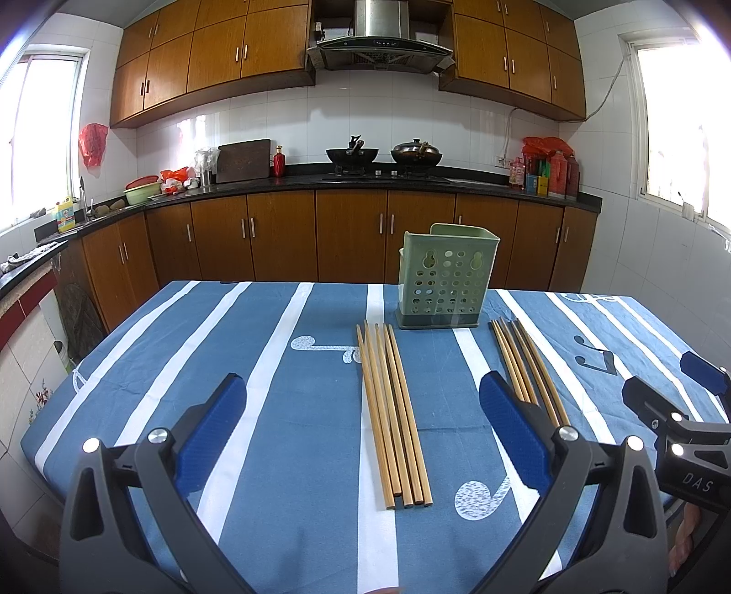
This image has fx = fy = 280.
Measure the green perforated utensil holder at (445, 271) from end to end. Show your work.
Actual size ≈ 15.7 cm
Edges: (444, 327), (451, 224)
Size in the image = sqrt((451 - 444)^2 + (327 - 224)^2) = 103 px
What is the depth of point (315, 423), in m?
0.26
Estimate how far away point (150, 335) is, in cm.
36.0
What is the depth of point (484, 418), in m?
0.26
